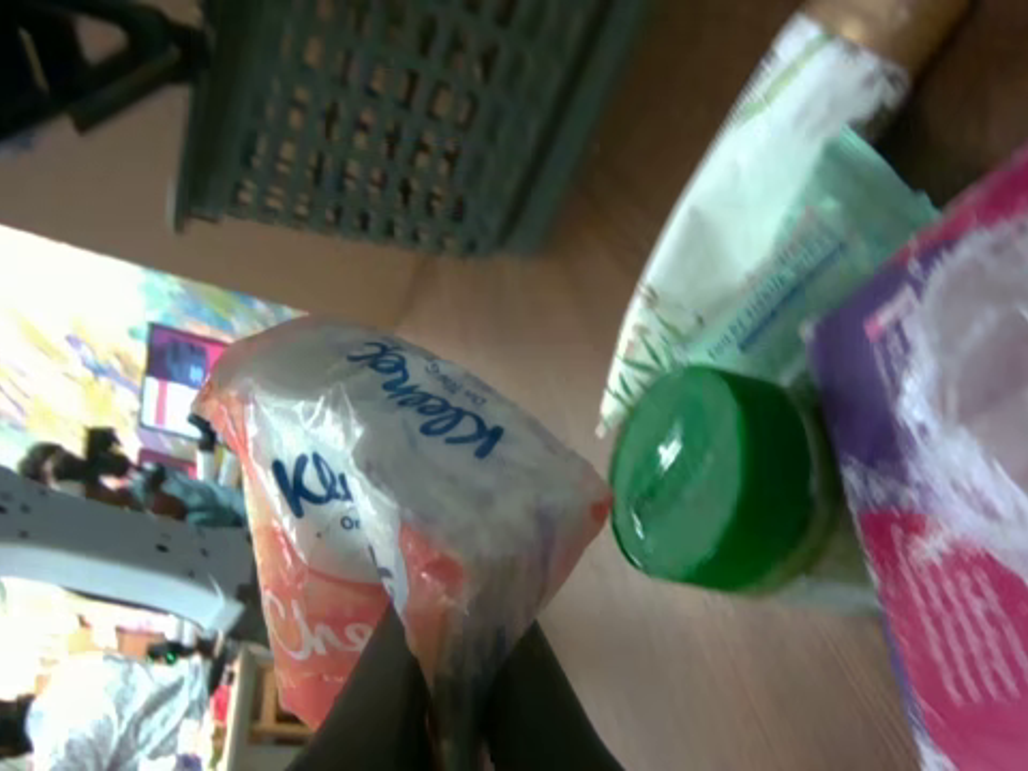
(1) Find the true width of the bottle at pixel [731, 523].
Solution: Just about 7.1 cm.
